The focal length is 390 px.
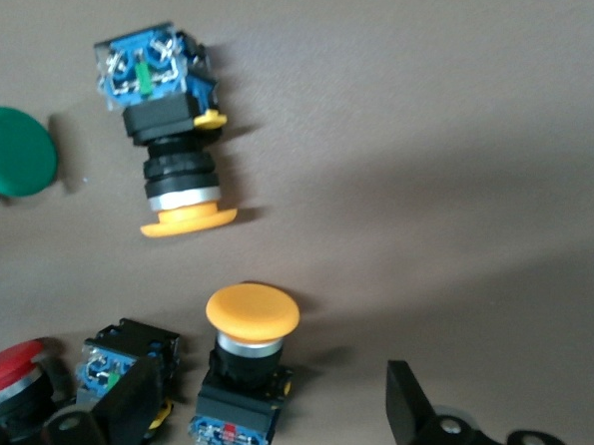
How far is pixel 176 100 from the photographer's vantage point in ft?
0.46

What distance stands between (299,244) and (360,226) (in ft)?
0.09

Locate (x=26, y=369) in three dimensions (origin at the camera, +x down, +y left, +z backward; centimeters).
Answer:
(7.3, 13.5, -19.2)

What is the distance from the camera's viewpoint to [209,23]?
6.42 inches

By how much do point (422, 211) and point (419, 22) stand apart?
0.07 metres

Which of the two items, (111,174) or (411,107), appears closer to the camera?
(411,107)

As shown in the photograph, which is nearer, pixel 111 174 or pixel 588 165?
pixel 588 165

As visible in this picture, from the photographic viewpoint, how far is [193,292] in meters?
0.19

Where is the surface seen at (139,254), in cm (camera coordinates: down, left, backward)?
(1.6, 7.7, -18.9)

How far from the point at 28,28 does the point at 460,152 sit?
20.0 centimetres

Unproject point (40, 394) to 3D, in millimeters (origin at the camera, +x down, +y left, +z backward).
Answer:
(87, 130, -194)

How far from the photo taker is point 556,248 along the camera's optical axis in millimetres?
154

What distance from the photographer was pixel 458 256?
6.35 inches

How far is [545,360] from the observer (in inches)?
6.38

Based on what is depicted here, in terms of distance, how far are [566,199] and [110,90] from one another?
0.593 feet

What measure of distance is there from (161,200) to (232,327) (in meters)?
0.06

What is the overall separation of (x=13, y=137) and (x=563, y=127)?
22.4 cm

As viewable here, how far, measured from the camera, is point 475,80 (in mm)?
148

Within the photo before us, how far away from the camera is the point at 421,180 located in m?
0.16

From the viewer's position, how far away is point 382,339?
0.17 m
